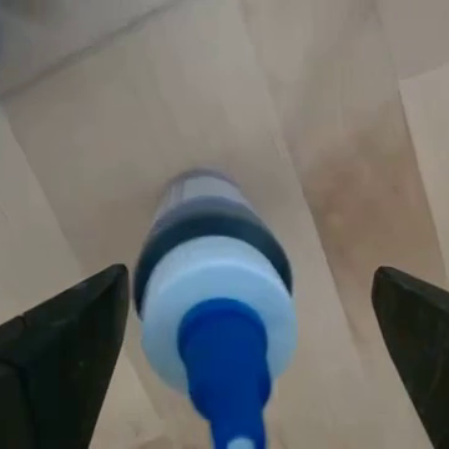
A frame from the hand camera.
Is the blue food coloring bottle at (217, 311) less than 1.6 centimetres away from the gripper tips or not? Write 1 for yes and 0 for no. 0
